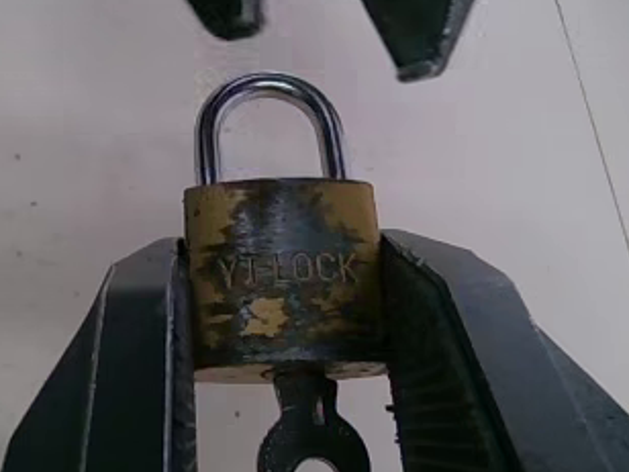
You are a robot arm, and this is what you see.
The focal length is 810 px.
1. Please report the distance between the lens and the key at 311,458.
Somewhere near 3.6 inches.
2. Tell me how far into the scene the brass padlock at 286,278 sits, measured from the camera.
The brass padlock at 286,278 sits about 3.7 inches away.
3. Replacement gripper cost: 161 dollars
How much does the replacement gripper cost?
161 dollars
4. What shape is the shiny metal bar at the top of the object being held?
An upside-down U
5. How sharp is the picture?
The picture is a little soft and grainy, but the main object is still easy to make out.
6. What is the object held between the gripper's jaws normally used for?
It is used to lock things such as gates, lockers or boxes shut.
